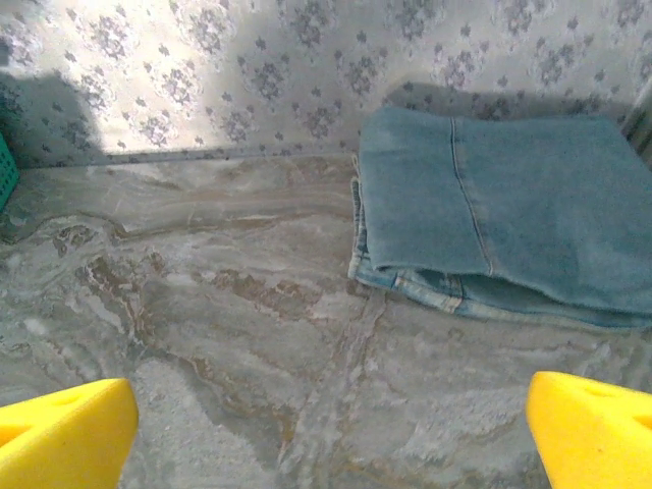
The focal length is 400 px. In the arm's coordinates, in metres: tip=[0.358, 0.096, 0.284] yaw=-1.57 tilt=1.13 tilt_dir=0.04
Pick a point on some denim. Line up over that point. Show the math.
Denim: pixel (514, 219)
Spot straight below the gripper: below the image
Gap right in the image ~ 0.170 m
Gap up in the image ~ 0.235 m
Image right, in the arm's axes = (cos(yaw), sin(yaw)) = (cos(-1.57), sin(-1.57)) = (0.001, -1.000)
Image up, in the arm's axes = (-sin(yaw), cos(yaw)) = (1.000, 0.001)
Move = gap right * image right + gap up * image up = 0.170 * (0.001, -1.000) + 0.235 * (1.000, 0.001) = (0.235, -0.170) m
Target = tip + move = (0.358, 0.096) + (0.235, -0.170) = (0.593, -0.074) m
Distance to move = sqrt(0.235**2 + (-0.170)**2) = 0.290 m
Lined up to begin with (within 0.02 m)? 0.290 >= 0.02, so no
